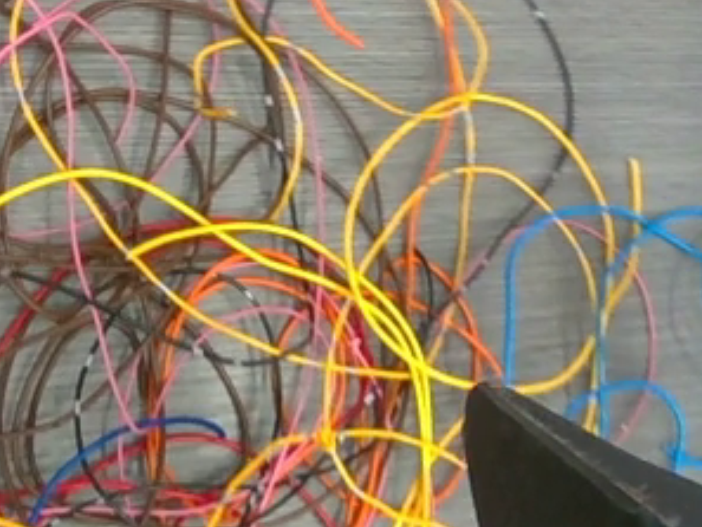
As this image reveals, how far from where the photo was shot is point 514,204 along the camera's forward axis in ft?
1.06

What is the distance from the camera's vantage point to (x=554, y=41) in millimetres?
336

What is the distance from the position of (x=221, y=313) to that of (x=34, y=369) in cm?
5.8

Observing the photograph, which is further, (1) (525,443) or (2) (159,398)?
(2) (159,398)

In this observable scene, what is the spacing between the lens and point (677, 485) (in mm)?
104

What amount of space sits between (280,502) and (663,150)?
0.20 metres

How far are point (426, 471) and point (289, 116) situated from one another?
11.5cm

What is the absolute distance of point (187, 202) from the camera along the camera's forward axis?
0.878 feet

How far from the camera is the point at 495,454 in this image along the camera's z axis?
136 millimetres

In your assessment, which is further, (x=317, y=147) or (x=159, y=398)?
(x=317, y=147)

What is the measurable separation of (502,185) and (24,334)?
16.5cm

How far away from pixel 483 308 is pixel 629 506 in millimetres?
218

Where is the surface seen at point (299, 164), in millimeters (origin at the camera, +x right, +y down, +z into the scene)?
(-16, -29, 273)

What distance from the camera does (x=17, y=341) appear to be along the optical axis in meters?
0.23

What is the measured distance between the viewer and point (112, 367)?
25.4 cm

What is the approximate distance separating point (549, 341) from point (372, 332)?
7.3 cm

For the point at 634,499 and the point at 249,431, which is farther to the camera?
the point at 249,431

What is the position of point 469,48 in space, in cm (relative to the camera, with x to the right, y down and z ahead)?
(3.9, -7.1, 31.9)

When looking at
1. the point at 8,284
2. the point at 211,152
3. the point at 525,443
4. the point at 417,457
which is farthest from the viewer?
the point at 417,457

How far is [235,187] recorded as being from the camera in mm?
275

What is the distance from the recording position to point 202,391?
0.27 m

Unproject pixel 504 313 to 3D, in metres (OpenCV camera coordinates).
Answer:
(0.050, 0.017, 0.316)

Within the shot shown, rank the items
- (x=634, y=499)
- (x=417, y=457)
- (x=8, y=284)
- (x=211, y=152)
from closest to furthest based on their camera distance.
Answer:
(x=634, y=499), (x=8, y=284), (x=211, y=152), (x=417, y=457)
